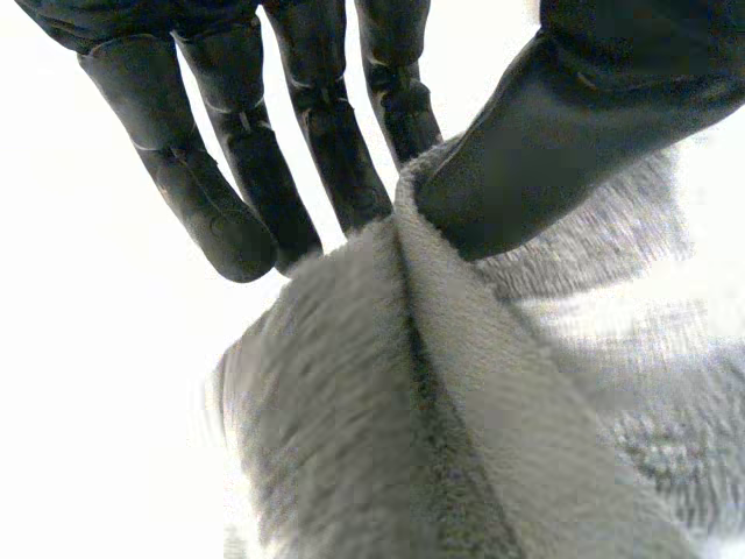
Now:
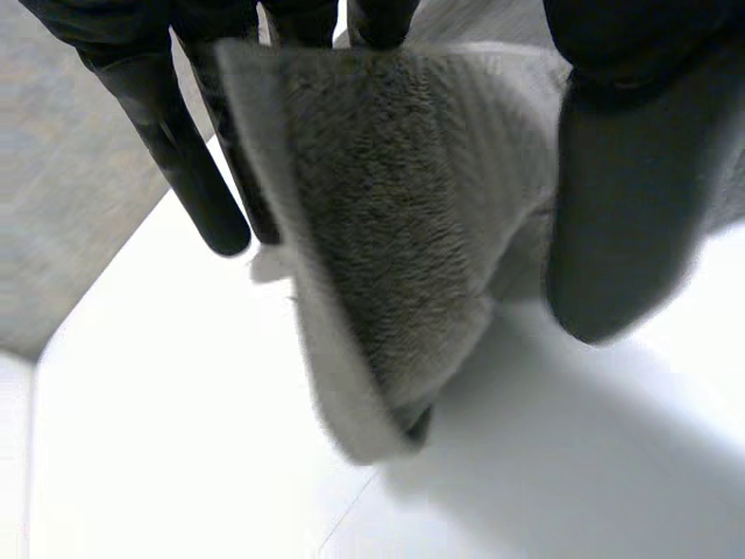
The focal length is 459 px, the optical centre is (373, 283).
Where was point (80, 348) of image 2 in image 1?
out of view
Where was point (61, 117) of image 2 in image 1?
out of view
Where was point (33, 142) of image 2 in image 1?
out of view
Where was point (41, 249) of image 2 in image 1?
out of view
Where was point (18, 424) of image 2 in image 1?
out of view
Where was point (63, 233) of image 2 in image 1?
out of view
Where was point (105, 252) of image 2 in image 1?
out of view
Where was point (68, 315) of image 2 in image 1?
out of view
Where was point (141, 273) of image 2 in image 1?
out of view
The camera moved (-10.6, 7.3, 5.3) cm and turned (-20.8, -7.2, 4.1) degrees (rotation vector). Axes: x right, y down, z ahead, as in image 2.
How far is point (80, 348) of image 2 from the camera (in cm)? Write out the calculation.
In image 1: out of view, so can't triangulate
Depth by eye ≈ 49.7 cm
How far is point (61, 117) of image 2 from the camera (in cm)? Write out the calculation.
In image 1: out of view, so can't triangulate
Depth by eye ≈ 52.3 cm
